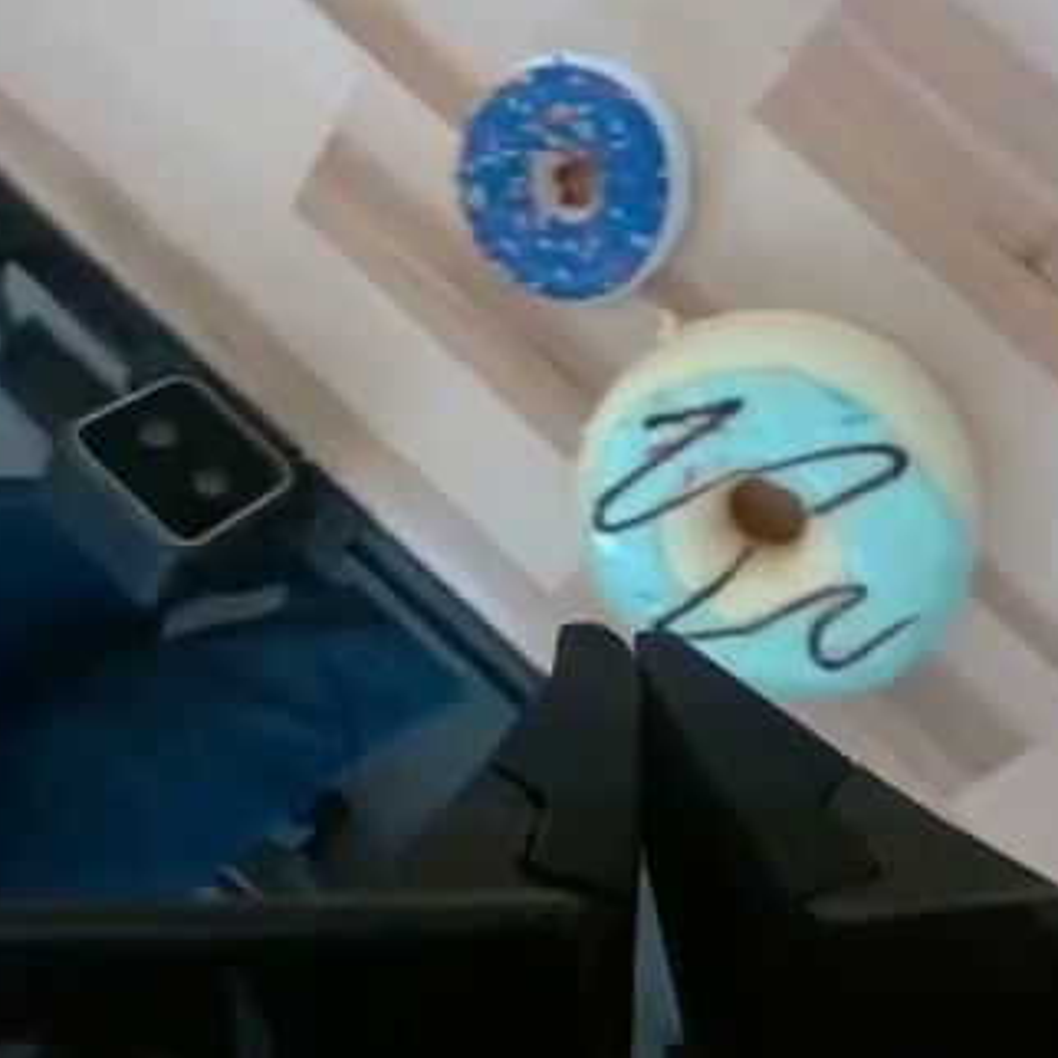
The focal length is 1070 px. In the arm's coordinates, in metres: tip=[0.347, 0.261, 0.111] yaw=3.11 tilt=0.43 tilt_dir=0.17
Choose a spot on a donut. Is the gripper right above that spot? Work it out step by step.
Donut: pixel (777, 478)
Where the gripper would land: (823, 372)
Offset right in the picture ≈ -0.006 m
Offset up in the picture ≈ -0.021 m
Picture right, in the arm's axes = (cos(yaw), sin(yaw)) = (cos(3.11), sin(3.11)) = (-1.000, 0.032)
Picture up, in the arm's axes = (-sin(yaw), cos(yaw)) = (-0.032, -1.000)
Move = offset right * picture right + offset up * picture up = -0.006 * (-1.000, 0.032) + (-0.021) * (-0.032, -1.000) = (0.007, 0.021) m
New position = tip + move = (0.347, 0.261) + (0.007, 0.021) = (0.354, 0.282) m
Distance to move = sqrt(0.007^2 + 0.021^2) = 0.022 m
Lined up (within 0.02 m)? 0.022 >= 0.02, so no
